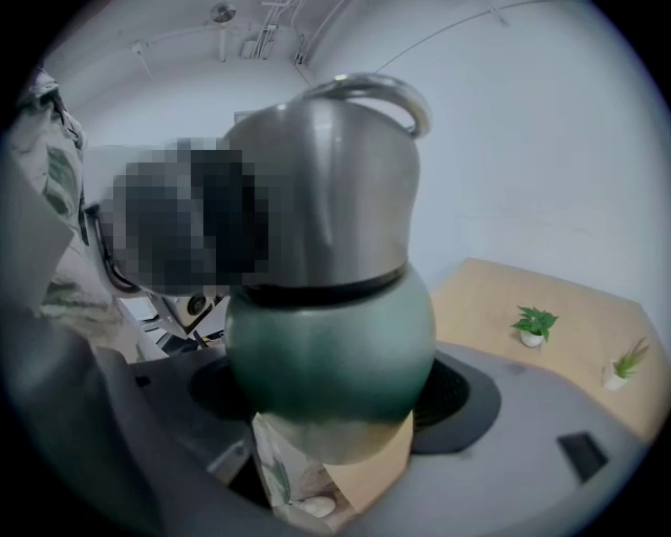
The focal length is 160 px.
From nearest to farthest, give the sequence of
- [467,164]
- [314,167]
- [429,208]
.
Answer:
[314,167] < [467,164] < [429,208]

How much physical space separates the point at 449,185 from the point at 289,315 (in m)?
1.112

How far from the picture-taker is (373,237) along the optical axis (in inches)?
3.20

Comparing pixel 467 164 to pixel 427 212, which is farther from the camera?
pixel 427 212

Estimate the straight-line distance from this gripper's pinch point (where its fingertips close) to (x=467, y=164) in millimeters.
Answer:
1094

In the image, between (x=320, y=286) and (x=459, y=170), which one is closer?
(x=320, y=286)

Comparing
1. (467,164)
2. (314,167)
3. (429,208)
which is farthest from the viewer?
(429,208)

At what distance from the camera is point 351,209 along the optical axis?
0.077 m

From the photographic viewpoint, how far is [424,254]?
3.538 feet

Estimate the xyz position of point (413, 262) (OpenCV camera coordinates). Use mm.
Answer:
(621, -25, 1182)

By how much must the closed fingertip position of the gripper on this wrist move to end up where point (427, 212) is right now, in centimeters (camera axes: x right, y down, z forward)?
(63.2, -41.7, 85.4)

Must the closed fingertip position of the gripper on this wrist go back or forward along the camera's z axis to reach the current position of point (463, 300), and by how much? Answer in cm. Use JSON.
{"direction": "forward", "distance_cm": 35.0}

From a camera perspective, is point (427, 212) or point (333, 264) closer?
point (333, 264)

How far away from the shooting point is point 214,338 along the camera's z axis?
1634mm

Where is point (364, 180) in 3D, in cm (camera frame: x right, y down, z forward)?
(1.5, -4.4, 7.6)

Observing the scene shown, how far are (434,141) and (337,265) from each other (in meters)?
1.173

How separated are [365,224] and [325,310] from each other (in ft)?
0.158

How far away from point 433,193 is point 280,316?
1149 millimetres

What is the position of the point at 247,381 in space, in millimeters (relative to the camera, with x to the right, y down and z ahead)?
(-54, 71, 77)

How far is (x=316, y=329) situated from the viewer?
75 mm

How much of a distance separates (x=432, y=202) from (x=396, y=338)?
1.118 meters

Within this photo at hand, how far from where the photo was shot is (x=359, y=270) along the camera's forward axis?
0.262ft

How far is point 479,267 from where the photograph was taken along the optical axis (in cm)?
63.0

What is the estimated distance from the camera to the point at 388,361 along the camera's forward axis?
0.242 ft

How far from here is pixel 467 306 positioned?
0.426m

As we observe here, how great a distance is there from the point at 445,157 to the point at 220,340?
275.5cm

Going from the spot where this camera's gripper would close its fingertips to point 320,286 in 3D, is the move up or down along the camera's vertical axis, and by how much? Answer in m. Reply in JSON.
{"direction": "up", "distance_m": 0.042}
